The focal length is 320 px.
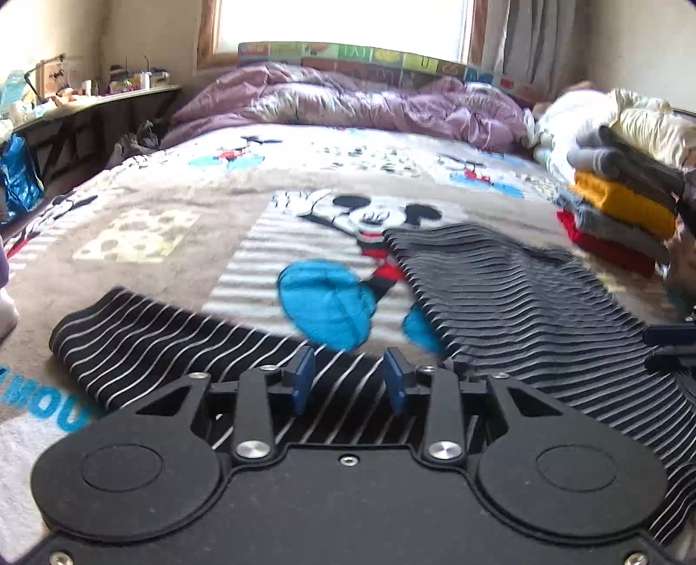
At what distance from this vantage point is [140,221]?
0.383 metres

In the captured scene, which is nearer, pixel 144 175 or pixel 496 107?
pixel 144 175

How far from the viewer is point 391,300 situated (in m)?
0.286

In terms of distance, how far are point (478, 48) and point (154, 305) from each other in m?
1.981

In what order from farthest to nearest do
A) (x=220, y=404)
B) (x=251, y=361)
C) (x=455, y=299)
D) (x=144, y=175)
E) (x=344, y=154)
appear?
(x=344, y=154) → (x=144, y=175) → (x=455, y=299) → (x=251, y=361) → (x=220, y=404)

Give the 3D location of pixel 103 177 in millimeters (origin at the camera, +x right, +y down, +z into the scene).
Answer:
(-578, -242, 571)

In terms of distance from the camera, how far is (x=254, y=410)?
0.245 feet

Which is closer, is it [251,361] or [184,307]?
[251,361]

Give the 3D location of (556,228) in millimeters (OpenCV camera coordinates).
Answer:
(393, -98, 523)

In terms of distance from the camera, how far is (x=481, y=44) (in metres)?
1.369

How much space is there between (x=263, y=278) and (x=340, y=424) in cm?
17.0

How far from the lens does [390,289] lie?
0.984 feet

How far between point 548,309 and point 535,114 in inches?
63.74

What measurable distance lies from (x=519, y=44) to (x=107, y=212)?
2.045 meters

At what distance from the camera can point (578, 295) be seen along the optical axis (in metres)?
0.326

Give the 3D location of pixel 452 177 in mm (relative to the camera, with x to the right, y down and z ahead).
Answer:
(240, -241, 708)

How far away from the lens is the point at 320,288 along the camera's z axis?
291mm

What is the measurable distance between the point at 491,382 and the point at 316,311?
0.189 metres

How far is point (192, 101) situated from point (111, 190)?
1120 millimetres

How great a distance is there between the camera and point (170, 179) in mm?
546

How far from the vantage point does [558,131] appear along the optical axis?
1.027 m

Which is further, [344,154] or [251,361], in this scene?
[344,154]

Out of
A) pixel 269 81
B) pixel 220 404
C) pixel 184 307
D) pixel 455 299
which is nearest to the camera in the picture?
pixel 220 404
